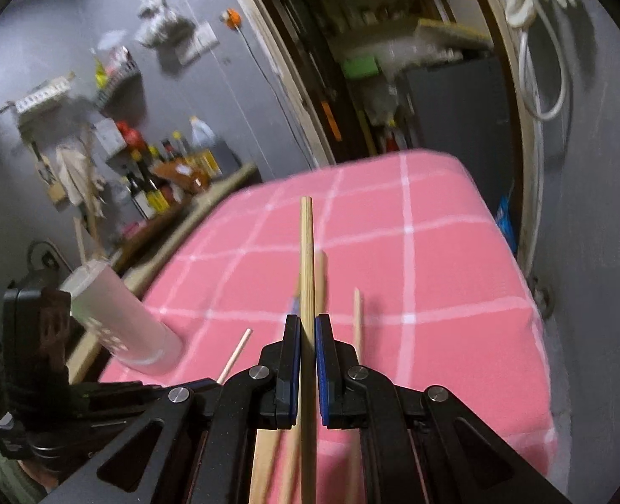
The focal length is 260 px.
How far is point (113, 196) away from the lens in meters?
0.826

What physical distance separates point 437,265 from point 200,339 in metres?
0.249

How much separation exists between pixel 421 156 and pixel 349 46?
1.749m

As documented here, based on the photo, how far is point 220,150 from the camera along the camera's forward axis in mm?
782

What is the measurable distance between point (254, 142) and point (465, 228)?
30.42 inches

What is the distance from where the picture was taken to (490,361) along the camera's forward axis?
4.95 inches

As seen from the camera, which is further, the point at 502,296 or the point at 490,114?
the point at 490,114

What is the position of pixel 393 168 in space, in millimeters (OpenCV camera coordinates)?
(128, -127, 368)

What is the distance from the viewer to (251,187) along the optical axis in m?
0.877

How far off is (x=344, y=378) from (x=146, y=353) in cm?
24.2

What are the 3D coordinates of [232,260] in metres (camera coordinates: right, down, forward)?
(-0.106, 0.011, 0.341)

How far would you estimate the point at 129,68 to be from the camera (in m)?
0.627

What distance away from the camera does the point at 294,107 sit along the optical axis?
713mm

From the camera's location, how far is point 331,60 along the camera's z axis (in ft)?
4.027

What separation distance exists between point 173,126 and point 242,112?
32.7cm

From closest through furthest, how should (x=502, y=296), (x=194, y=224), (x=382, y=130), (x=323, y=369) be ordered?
(x=323, y=369) < (x=502, y=296) < (x=194, y=224) < (x=382, y=130)

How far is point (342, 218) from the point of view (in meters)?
0.317

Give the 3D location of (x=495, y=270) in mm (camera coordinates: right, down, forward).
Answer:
(155, 15, 175)

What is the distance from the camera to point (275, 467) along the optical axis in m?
0.122

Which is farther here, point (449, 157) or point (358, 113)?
point (358, 113)

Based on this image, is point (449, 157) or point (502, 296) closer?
point (502, 296)

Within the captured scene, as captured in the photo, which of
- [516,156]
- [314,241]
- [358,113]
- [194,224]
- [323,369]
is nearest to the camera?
[323,369]

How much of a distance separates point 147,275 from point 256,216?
0.941ft
